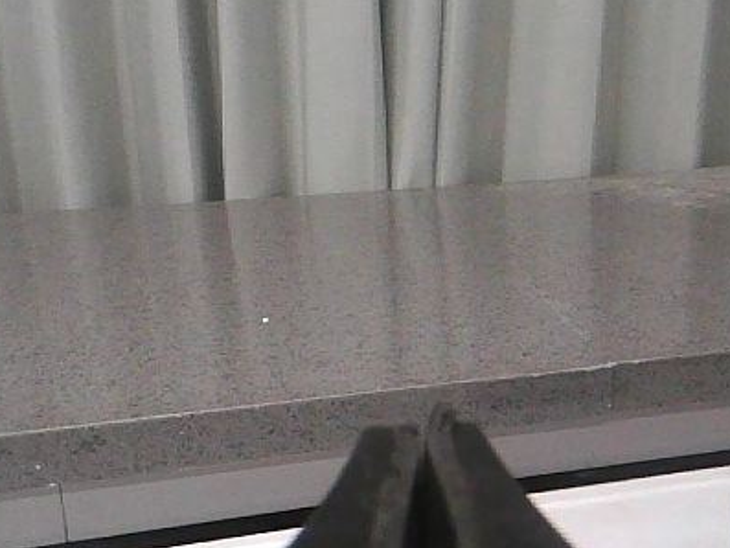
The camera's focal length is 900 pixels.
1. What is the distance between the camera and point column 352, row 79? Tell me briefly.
The depth of point column 352, row 79 is 44.9 in.
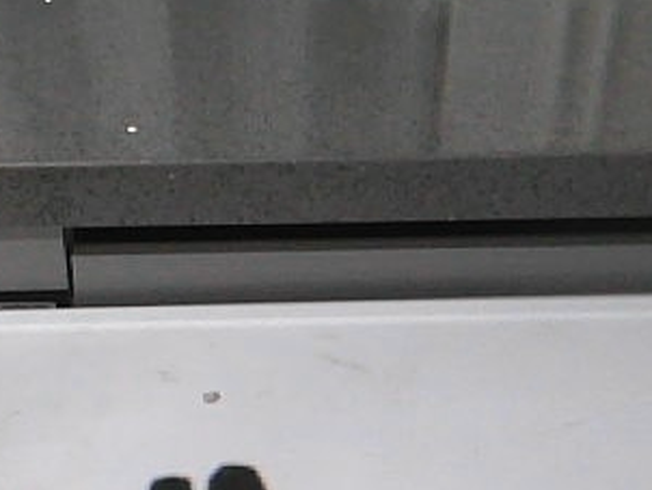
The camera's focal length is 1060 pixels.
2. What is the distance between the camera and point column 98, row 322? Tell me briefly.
The depth of point column 98, row 322 is 23.6 in.
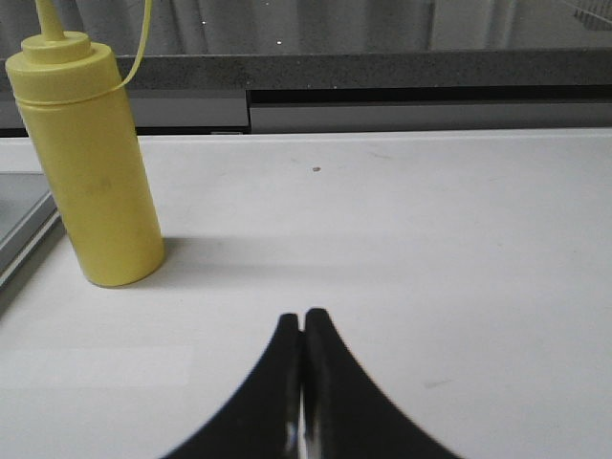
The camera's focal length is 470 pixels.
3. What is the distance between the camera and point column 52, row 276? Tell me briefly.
The depth of point column 52, row 276 is 14.4 in.
